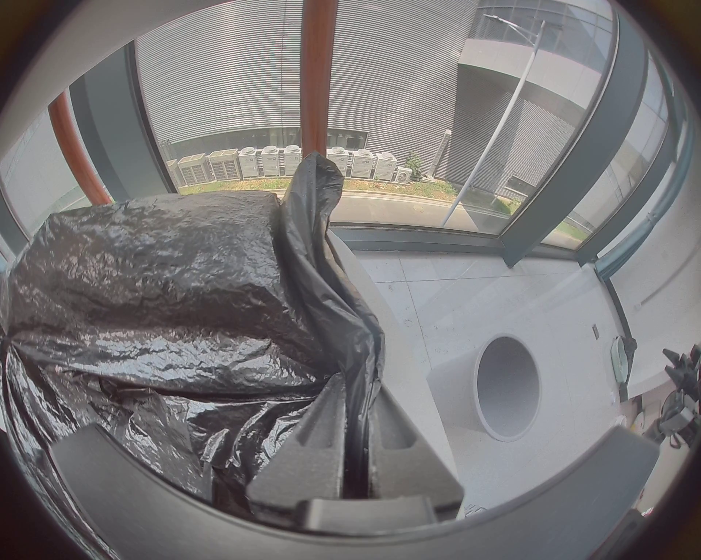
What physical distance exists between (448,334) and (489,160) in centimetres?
63.5

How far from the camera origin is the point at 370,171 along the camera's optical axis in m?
0.541

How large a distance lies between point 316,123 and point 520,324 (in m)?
0.991

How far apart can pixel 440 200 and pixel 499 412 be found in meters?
0.727

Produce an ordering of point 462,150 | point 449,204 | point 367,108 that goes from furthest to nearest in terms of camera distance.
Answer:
point 449,204 > point 462,150 > point 367,108

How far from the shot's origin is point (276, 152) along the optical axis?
44.2 cm

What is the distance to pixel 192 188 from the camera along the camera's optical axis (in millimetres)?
458

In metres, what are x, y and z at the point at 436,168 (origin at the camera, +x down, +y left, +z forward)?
(-0.372, -0.287, 0.546)

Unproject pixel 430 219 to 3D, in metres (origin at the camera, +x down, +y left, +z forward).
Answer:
(-0.257, -0.336, 0.748)

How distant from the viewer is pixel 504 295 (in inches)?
28.27

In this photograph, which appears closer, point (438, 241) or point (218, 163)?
point (218, 163)

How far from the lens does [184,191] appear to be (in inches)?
17.98

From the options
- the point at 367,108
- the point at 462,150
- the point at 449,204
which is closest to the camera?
the point at 367,108

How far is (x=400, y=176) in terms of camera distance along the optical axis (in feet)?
1.857

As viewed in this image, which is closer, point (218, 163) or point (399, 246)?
point (218, 163)

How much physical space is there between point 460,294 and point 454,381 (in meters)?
0.422

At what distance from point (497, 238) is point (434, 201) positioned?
1.636ft

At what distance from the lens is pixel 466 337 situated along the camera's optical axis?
58.5 centimetres

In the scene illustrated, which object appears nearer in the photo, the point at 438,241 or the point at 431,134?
the point at 431,134

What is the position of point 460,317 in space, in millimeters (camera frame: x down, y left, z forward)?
(134, -399, 625)

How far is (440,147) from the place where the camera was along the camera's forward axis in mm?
480

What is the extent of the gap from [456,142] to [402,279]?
0.493m

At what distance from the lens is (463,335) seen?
23.17 inches
